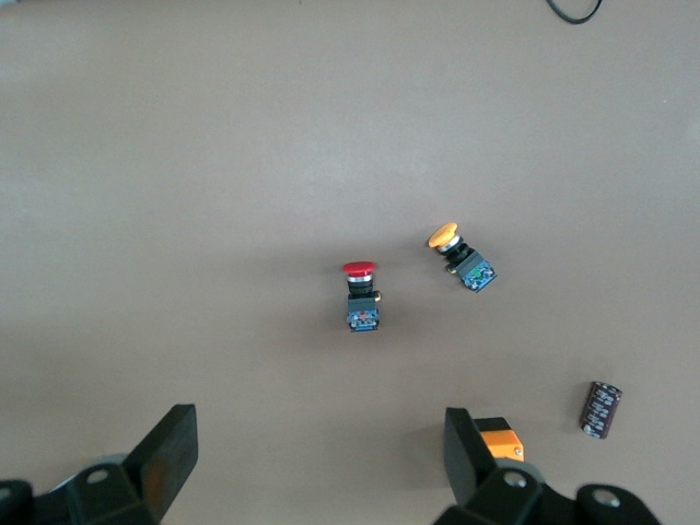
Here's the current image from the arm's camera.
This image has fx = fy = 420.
Looking at this photo, what's the depth of the point at (678, 417)? Use cm.

about 52.4cm

Say the depth of the point at (269, 273). Use cm.

about 51.7cm

Tell me how far it is between the point at (652, 92) and the point at (418, 420). Use cm.

about 47.0cm

